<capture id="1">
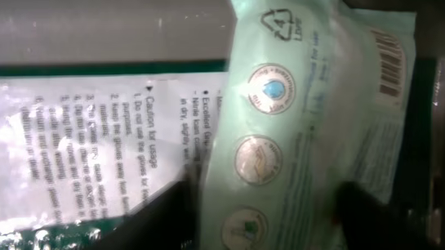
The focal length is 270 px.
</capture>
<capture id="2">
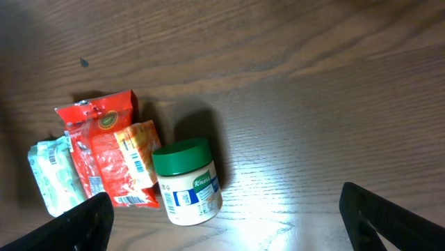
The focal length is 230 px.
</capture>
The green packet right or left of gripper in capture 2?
left
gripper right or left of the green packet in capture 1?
left
